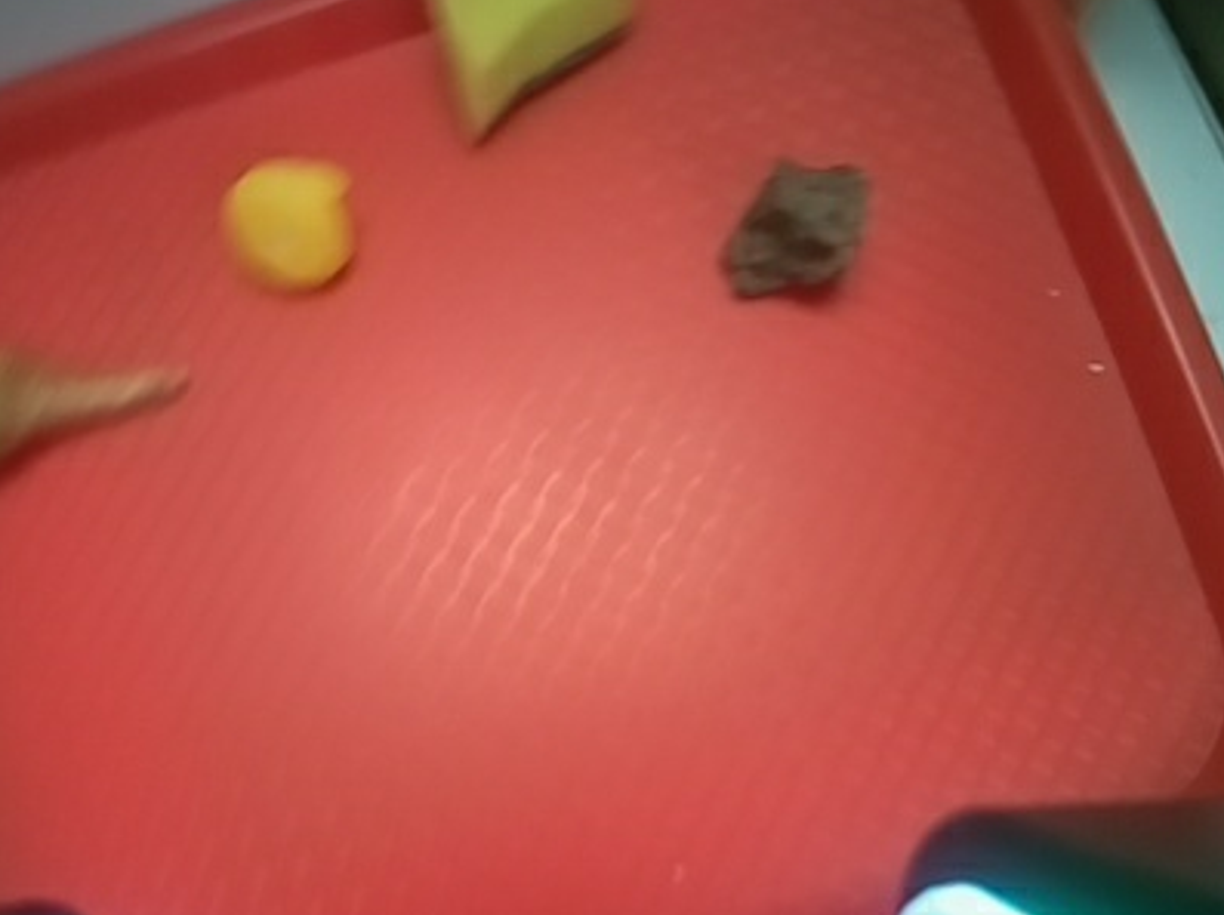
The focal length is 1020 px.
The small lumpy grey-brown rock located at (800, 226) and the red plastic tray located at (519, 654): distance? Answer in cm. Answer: 12.9
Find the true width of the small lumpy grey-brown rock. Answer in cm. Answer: 3.3
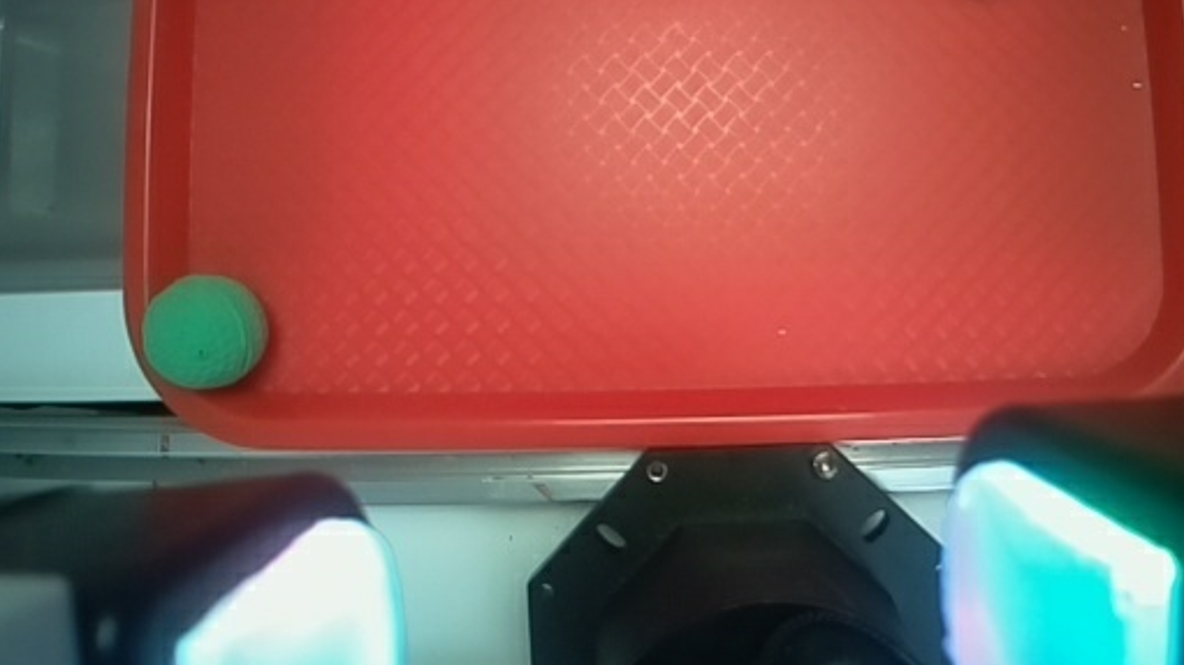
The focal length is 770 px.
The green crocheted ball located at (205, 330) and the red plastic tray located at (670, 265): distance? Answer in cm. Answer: 16.9
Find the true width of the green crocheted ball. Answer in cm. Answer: 4.4
